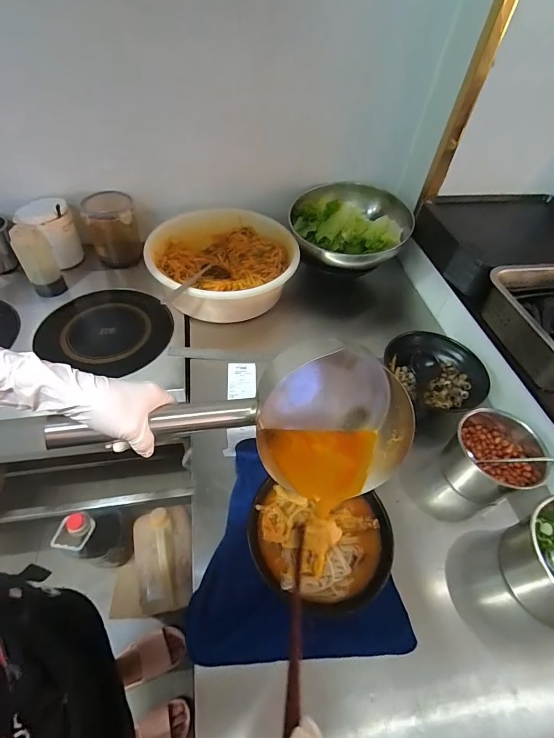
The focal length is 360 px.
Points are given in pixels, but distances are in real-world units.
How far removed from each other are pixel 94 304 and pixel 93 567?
87.4cm

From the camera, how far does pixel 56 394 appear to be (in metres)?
0.341

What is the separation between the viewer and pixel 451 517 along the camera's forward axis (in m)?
0.643

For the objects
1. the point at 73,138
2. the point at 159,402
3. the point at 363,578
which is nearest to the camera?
the point at 159,402

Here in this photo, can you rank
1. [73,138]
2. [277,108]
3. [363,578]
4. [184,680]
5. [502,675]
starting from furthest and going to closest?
1. [184,680]
2. [502,675]
3. [73,138]
4. [277,108]
5. [363,578]

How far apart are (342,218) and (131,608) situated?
1.288 metres

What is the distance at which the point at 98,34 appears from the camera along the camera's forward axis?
40.8cm

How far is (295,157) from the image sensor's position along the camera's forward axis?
0.787m

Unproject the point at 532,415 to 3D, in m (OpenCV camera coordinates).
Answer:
(0.506, 0.090, 0.737)

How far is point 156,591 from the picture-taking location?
3.036 ft

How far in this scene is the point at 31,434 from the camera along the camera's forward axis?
0.735 meters

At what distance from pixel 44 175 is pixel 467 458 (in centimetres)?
106.0

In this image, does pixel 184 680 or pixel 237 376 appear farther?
pixel 184 680

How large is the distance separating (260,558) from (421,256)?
794mm

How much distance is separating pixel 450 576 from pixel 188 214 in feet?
3.217

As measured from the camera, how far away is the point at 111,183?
82.9cm

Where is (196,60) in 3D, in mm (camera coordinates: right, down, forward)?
(-96, -371, 413)

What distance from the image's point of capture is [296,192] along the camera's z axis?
0.954m

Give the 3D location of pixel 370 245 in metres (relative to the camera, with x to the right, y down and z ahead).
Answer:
(0.215, -0.288, 0.826)

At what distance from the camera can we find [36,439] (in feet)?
2.422

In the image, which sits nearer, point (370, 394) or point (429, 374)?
point (370, 394)

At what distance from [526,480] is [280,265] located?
2.071 feet

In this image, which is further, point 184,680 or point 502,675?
point 184,680
